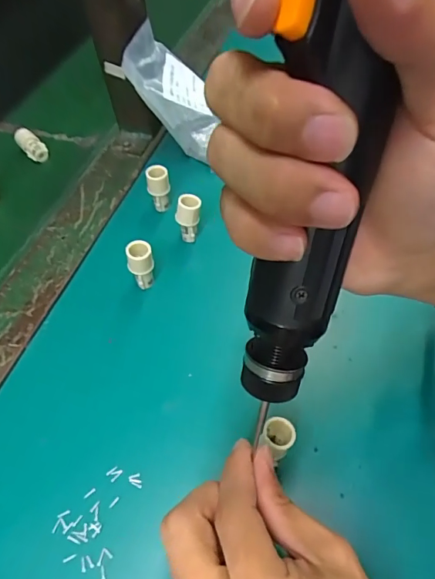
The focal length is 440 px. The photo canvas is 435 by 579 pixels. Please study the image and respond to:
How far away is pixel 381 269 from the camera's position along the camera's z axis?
0.550 ft

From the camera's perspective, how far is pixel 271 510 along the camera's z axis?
190mm

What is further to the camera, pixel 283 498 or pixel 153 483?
pixel 153 483

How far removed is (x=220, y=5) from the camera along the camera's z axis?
2.098ft

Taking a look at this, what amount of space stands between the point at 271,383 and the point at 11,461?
0.655 ft

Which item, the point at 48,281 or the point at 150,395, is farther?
the point at 48,281

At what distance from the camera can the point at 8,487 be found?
271 mm

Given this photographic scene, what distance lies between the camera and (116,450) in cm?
28.4

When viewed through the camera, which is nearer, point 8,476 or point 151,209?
point 8,476

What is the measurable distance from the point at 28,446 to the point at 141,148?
31.2 cm

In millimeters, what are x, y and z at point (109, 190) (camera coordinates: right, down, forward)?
(-104, -96, 430)

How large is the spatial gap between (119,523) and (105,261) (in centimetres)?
20.8

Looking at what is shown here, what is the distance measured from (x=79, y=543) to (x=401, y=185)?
25.5 cm

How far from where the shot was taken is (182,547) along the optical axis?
0.566 feet

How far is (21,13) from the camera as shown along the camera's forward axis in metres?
0.511

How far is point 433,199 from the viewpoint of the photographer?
0.135 meters

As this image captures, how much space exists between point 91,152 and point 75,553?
39.2 centimetres

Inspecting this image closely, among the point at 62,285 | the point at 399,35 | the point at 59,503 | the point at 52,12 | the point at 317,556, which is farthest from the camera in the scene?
the point at 52,12

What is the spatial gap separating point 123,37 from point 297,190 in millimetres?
345

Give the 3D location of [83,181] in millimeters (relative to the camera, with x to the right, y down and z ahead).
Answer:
(-133, -108, 442)

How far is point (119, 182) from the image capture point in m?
0.438

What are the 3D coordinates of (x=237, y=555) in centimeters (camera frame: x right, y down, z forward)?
(0.8, 10.2, 16.6)

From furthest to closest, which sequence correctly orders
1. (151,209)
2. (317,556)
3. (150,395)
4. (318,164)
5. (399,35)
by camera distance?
(151,209), (150,395), (317,556), (318,164), (399,35)
